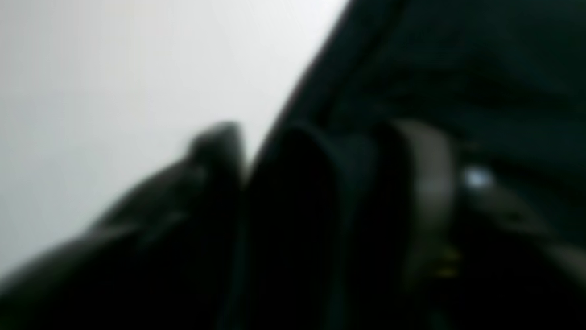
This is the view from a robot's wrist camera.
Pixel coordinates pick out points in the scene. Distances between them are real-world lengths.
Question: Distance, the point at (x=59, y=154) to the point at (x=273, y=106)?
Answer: approx. 6.0 cm

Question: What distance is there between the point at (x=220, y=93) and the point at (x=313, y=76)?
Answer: approx. 2.8 cm

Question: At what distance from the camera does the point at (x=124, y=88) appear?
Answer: approx. 12.6 cm

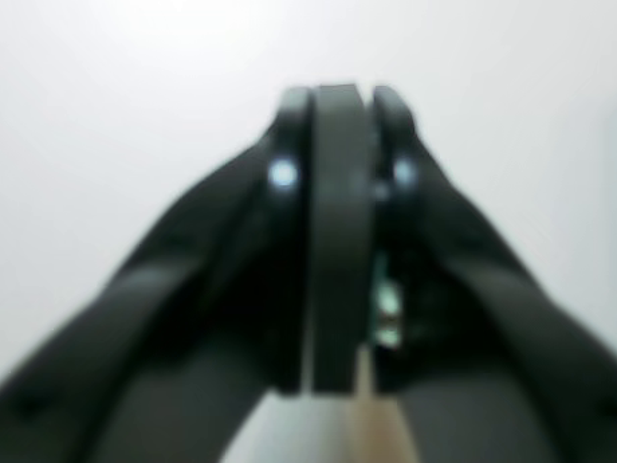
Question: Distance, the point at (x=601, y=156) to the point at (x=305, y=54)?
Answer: approx. 8.4 cm

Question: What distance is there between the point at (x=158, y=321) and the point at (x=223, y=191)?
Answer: approx. 2.7 cm

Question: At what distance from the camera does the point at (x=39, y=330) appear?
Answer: approx. 18.8 cm

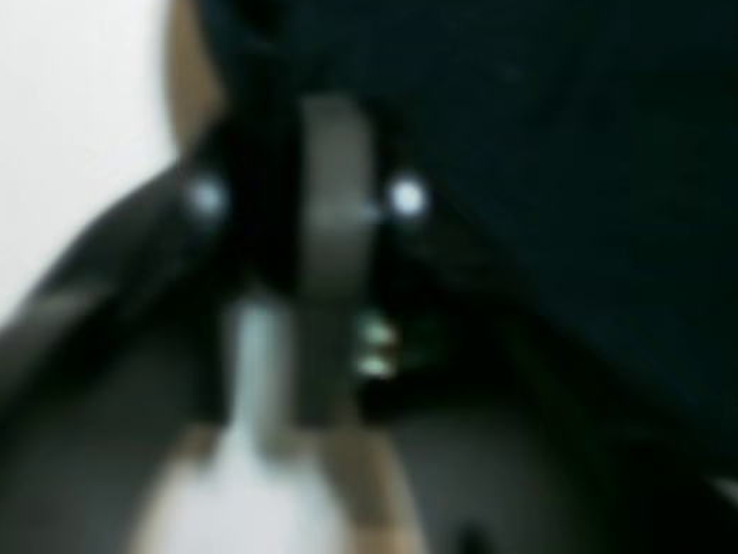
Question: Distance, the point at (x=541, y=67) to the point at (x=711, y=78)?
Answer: approx. 3.0 cm

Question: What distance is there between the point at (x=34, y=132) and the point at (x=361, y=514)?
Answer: approx. 7.9 cm

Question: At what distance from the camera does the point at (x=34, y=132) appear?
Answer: approx. 12.0 cm

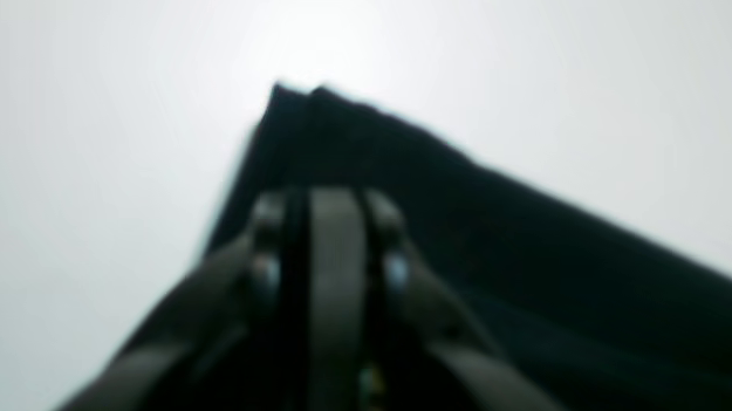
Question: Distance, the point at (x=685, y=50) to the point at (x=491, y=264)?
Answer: approx. 10.0 cm

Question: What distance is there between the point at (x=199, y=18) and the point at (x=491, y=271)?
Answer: approx. 10.5 cm

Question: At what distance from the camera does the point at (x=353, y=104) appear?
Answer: approx. 18.1 cm

